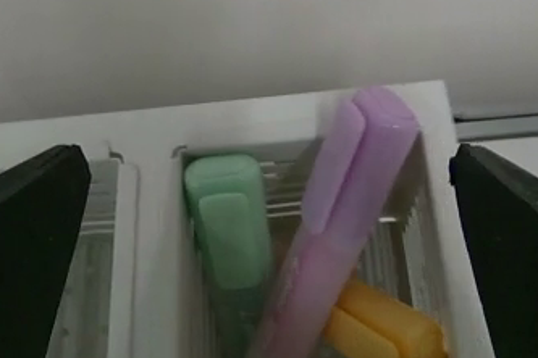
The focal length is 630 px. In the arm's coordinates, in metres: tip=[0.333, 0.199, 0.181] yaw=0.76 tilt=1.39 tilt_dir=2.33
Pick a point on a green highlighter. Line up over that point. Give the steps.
Green highlighter: pixel (222, 183)
Going straight down, the gripper lands at: (283, 232)
Offset right in the picture ≈ -0.016 m
Offset up in the picture ≈ 0.009 m
Picture right, in the arm's axes = (cos(yaw), sin(yaw)) = (cos(0.76), sin(0.76)) = (0.725, 0.689)
Picture up, in the arm's axes = (-sin(yaw), cos(yaw)) = (-0.689, 0.725)
Move = offset right * picture right + offset up * picture up = -0.016 * (0.725, 0.689) + 0.009 * (-0.689, 0.725) = (-0.018, -0.004) m
Target = tip + move = (0.333, 0.199) + (-0.018, -0.004) = (0.315, 0.195) m
Length of the move = sqrt((-0.018)^2 + (-0.004)^2) = 0.018 m
Lined up to begin with (within 0.02 m)? 0.018 < 0.02, so yes
